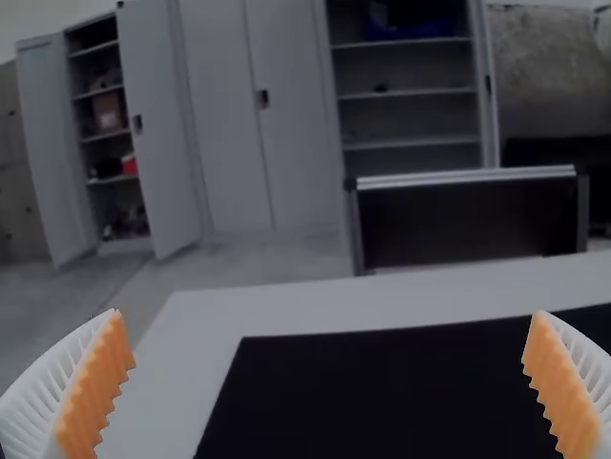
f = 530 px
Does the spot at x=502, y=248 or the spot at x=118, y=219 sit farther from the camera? spot at x=118, y=219
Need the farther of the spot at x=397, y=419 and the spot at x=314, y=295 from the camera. spot at x=314, y=295
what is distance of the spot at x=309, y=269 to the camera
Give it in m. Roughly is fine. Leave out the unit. 3.1
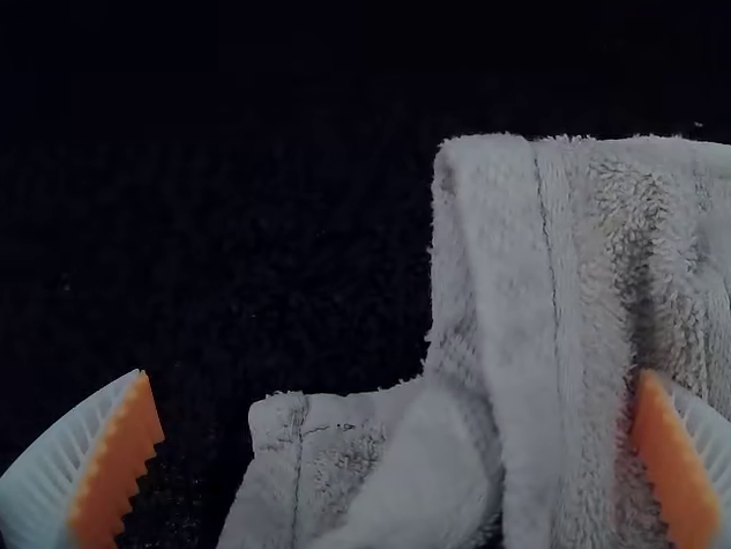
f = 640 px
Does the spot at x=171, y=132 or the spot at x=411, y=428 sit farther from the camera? spot at x=171, y=132
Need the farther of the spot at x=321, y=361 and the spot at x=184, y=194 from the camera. spot at x=184, y=194
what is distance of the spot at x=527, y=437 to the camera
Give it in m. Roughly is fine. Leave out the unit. 0.1
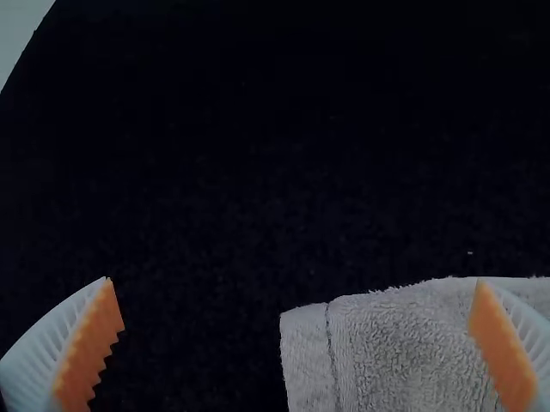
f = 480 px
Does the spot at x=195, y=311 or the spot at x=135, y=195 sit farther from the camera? spot at x=135, y=195
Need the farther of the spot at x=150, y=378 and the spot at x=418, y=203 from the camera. spot at x=418, y=203
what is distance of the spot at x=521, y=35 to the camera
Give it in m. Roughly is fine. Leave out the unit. 0.3
